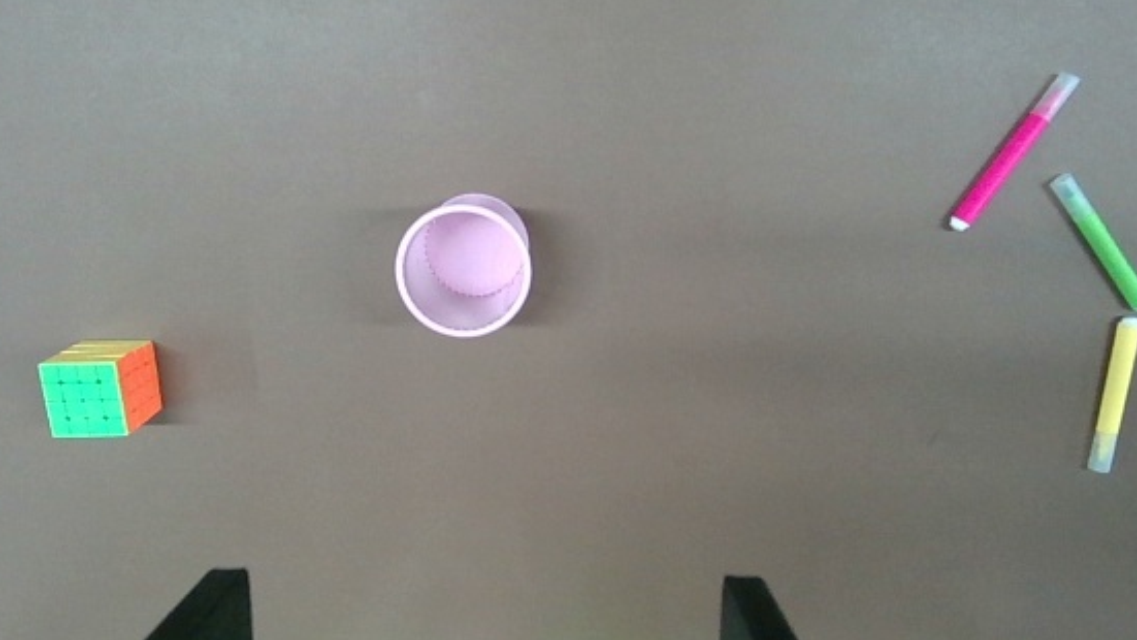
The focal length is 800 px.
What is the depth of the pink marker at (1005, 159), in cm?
56.5
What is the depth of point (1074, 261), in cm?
62.6
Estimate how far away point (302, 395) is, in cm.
65.8
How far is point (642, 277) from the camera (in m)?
0.630
